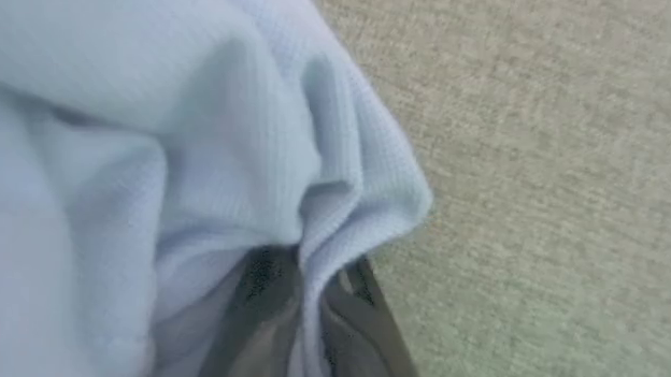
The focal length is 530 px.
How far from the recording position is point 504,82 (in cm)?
9.7

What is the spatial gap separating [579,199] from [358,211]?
0.038 metres

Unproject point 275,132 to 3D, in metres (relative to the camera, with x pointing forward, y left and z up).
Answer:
(0.081, 0.009, 0.009)

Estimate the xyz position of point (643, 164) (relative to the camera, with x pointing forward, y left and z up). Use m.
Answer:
(0.096, -0.053, 0.004)

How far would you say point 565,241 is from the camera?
0.094 metres

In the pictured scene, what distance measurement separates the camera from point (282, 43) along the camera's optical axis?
0.085m

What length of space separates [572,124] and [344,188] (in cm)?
4.3

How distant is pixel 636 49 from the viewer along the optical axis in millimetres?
99

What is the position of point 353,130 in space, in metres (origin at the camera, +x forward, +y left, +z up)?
(0.088, -0.003, 0.010)

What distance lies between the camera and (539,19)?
99 millimetres

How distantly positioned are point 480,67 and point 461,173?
2.0cm

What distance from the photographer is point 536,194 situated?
9.5 centimetres

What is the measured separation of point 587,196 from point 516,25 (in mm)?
33

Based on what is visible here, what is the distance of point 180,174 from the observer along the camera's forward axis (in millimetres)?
86

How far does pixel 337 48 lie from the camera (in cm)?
8.8

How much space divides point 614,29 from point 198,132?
0.077m

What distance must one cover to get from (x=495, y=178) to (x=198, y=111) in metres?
0.052

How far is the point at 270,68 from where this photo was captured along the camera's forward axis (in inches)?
3.23
